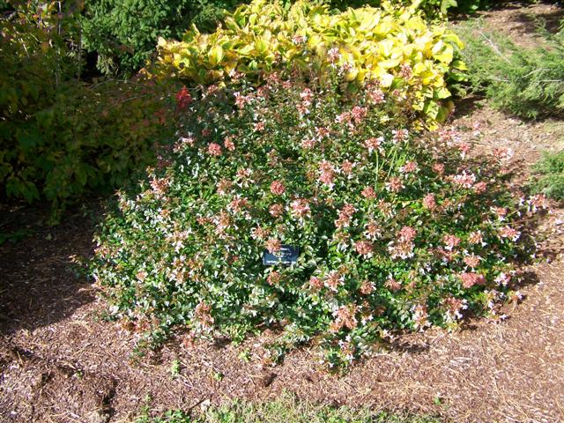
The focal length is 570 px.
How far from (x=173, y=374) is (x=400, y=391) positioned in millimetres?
1229

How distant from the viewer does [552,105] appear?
5.01 m

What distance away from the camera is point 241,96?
13.0ft

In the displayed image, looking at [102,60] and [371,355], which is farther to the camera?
[102,60]

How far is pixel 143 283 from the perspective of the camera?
3.44m

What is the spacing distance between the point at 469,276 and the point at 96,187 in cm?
297

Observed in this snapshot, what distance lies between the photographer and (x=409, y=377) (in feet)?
10.1

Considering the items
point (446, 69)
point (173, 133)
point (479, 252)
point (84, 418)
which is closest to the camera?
point (84, 418)

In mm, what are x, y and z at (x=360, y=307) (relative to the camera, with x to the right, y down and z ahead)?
(426, 522, 3086)

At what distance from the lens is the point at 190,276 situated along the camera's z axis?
325 centimetres

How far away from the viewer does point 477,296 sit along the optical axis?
338cm

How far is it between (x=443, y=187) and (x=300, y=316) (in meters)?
1.26

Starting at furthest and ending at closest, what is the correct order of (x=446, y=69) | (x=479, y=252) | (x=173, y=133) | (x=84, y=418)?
(x=446, y=69), (x=173, y=133), (x=479, y=252), (x=84, y=418)

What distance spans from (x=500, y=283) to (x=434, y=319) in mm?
532

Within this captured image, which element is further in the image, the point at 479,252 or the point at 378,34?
the point at 378,34

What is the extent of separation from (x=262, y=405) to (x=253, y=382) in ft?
0.54

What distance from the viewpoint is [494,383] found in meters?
3.03

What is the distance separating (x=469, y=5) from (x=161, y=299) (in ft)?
19.9

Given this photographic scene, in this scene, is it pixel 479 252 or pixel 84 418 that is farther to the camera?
pixel 479 252

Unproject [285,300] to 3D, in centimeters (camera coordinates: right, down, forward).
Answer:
(2, 52, 334)

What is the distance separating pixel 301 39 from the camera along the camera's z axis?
489cm

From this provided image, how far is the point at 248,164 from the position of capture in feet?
11.9

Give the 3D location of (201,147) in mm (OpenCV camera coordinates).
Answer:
(-530, -420, 3752)
